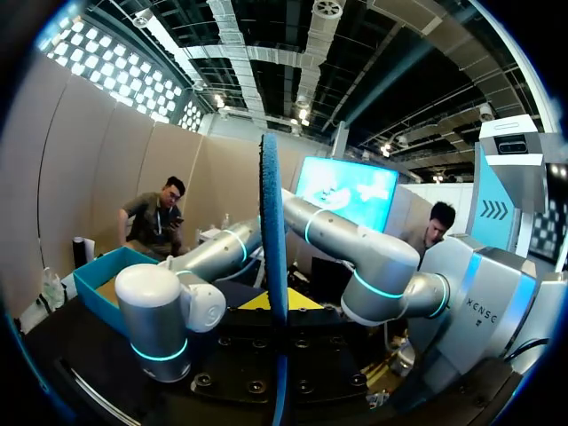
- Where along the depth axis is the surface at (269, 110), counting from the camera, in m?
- Roughly 6.35 metres
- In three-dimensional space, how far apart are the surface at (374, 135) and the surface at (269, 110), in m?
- Roughly 4.01 metres
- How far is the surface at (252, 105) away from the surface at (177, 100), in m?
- Roughly 2.65 metres
